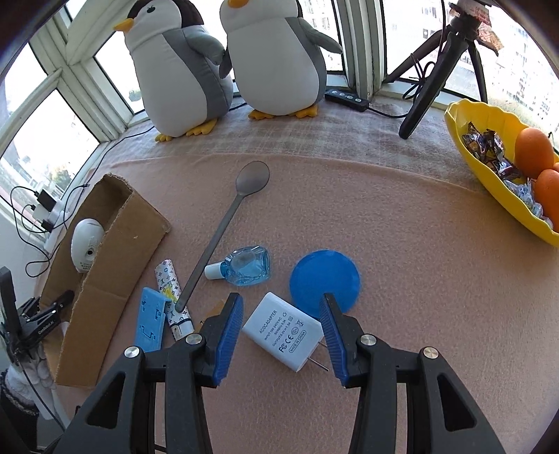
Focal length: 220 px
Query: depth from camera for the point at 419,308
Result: roughly 12.9 centimetres
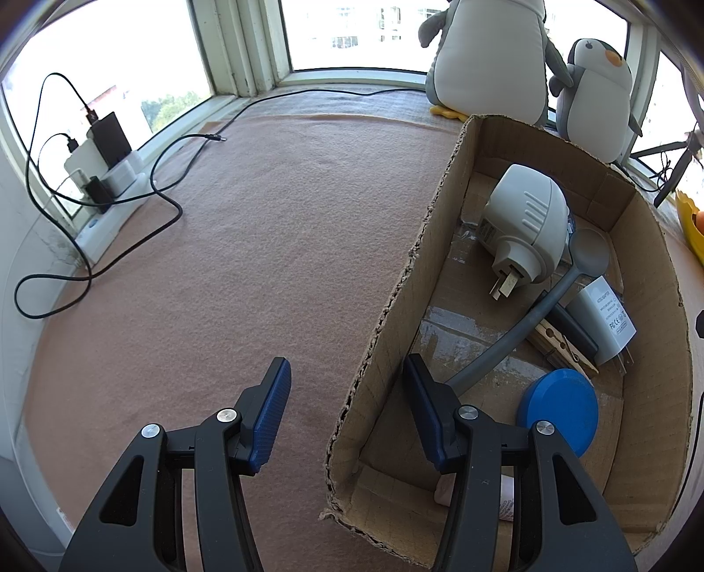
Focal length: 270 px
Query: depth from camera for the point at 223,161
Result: roughly 25.7 centimetres
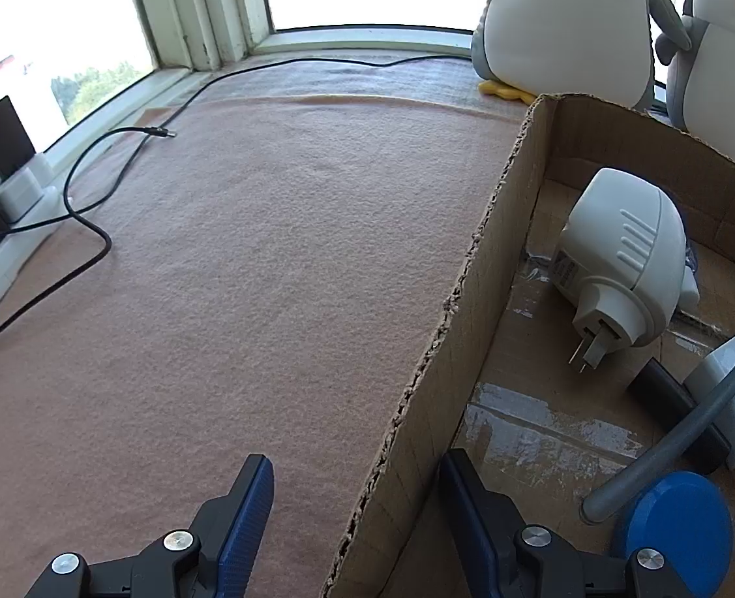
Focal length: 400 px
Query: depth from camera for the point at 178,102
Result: roughly 37.6 centimetres
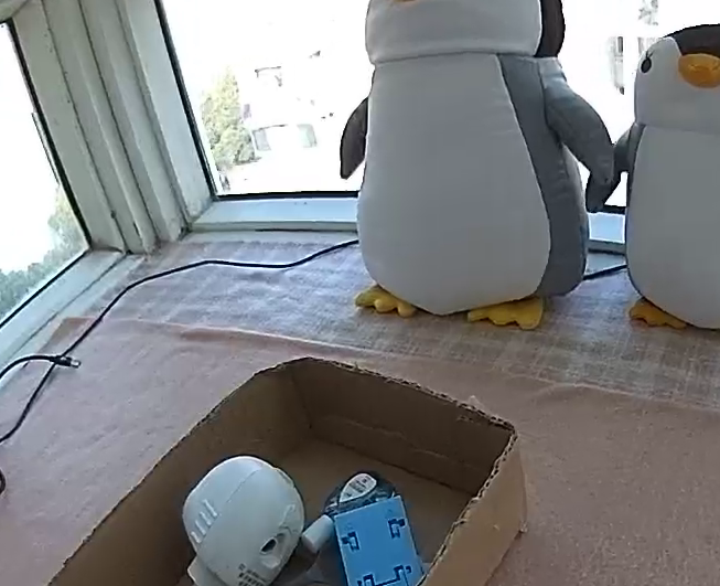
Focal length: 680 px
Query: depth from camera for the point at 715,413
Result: roughly 36.5 centimetres
